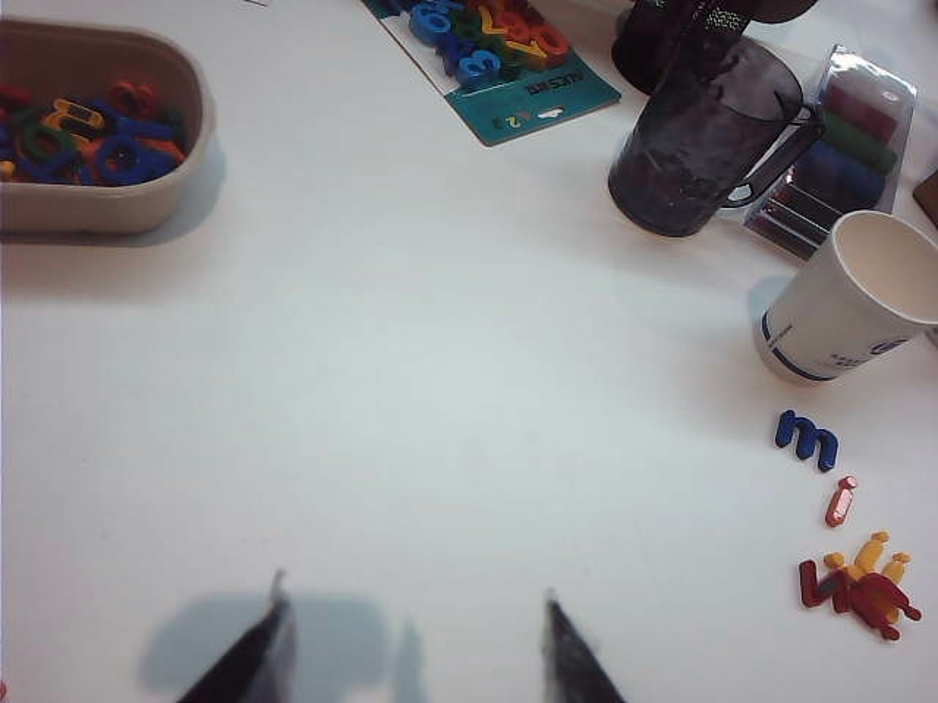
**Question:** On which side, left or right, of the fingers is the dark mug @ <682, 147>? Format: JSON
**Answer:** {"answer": "right"}

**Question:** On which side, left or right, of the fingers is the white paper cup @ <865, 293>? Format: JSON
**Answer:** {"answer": "right"}

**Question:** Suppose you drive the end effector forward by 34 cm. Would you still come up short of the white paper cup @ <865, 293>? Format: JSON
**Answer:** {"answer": false}

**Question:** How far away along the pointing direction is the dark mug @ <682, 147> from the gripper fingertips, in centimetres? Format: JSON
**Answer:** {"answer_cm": 32.7}

